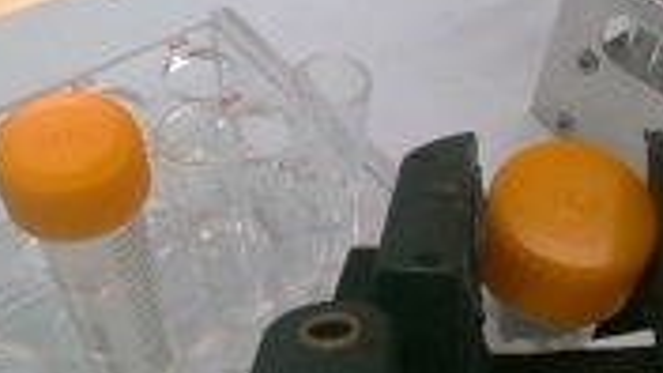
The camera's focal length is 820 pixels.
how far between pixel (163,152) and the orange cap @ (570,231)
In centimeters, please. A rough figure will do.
Roughly 12 centimeters in a straight line.
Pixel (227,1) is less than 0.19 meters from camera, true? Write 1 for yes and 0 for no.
0
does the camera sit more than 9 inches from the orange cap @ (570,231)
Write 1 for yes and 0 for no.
0
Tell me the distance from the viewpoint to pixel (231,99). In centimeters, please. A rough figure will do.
Its depth is about 20 centimeters.
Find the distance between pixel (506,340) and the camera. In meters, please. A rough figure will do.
It's roughly 0.11 meters from the lens.
